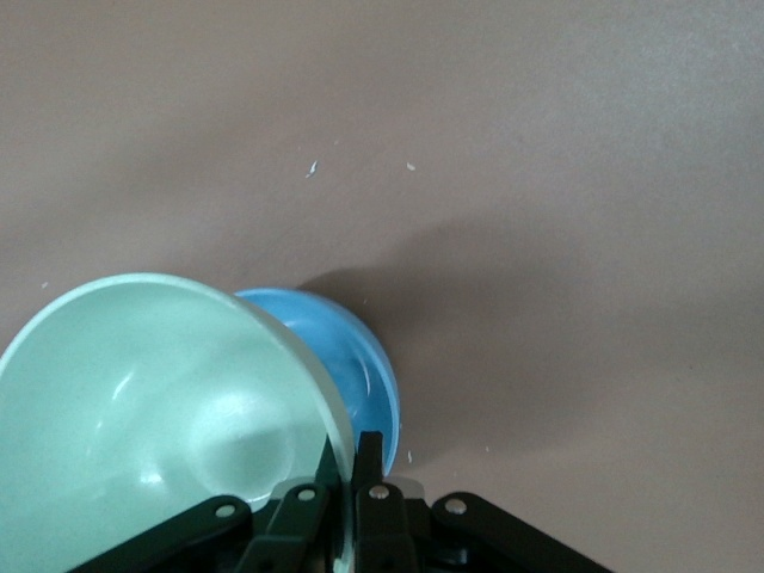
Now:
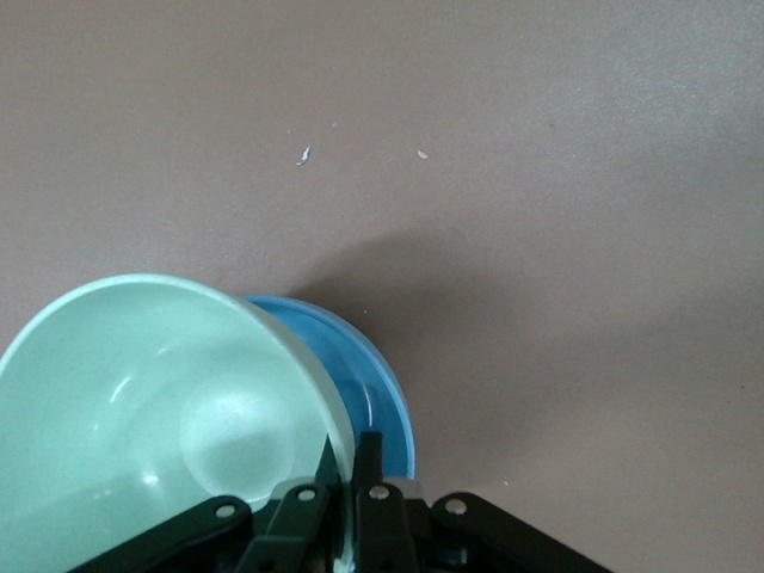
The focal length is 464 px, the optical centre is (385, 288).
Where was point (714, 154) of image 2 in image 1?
[663, 163]
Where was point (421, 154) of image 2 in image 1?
[410, 166]
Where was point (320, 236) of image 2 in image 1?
[326, 237]
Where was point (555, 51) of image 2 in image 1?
[523, 76]
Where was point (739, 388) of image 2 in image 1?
[688, 368]
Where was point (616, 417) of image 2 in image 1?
[581, 392]
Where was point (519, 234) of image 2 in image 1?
[495, 234]
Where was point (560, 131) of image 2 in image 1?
[529, 145]
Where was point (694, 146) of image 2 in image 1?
[645, 156]
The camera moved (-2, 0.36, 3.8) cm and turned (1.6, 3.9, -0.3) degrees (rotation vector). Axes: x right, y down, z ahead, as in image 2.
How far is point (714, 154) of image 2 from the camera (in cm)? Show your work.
In image 1: (663, 163)
Lens distortion: small
Corrected for the turn = (663, 163) rotated by (-1.6, -3.9, 0.3) degrees = (621, 182)
Shift in x = 621 - 714 = -93 px
Pixels from centre = 621 - 385 = 236 px
Depth = (focal length * move right - pixels from centre * move ahead) / shift = (464 * (-2) - 236 * 3.8) / (-93) = (-928 - 896.8) / (-93) = -1824.8 / (-93) = 19.6 cm
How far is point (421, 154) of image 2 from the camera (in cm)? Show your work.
In image 1: (410, 166)
Lens distortion: small
Corrected for the turn = (410, 166) rotated by (-1.6, -3.9, 0.3) degrees = (379, 180)
Shift in x = 379 - 421 = -42 px
Pixels from centre = 379 - 385 = -6 px
Depth = (focal length * move right - pixels from centre * move ahead) / shift = (464 * (-2) - (-6) * 3.8) / (-42) = (-928 - (-22.8)) / (-42) = -905.2 / (-42) = 21.6 cm
